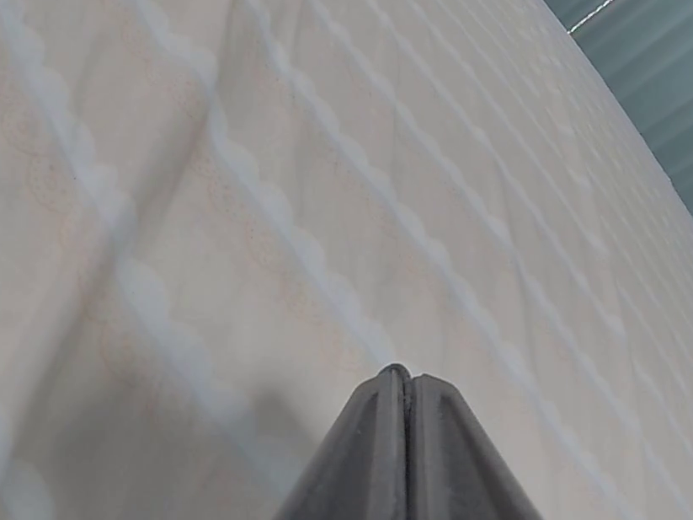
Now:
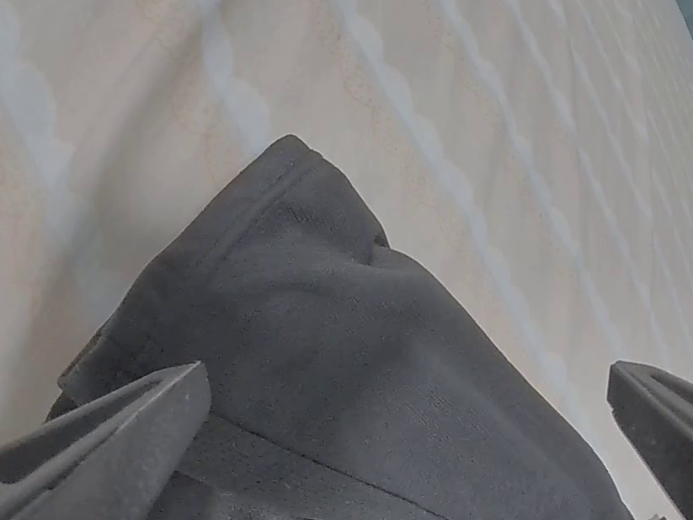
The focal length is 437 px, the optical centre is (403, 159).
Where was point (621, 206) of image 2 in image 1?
[602, 437]
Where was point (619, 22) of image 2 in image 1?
[579, 193]
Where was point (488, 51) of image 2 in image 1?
[408, 340]
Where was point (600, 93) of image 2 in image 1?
[564, 307]
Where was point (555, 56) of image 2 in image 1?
[501, 294]
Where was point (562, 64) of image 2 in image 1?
[512, 299]
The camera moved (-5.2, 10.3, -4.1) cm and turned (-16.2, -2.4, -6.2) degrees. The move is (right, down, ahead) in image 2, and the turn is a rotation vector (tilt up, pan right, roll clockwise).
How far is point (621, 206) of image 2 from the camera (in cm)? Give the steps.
Same point in image 1: (602, 437)
Lens distortion: too large to triangulate
Estimated depth ≈ 37.9 cm
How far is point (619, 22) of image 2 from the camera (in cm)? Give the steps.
Same point in image 1: (579, 193)
Lens distortion: too large to triangulate
Estimated depth ≈ 51.7 cm
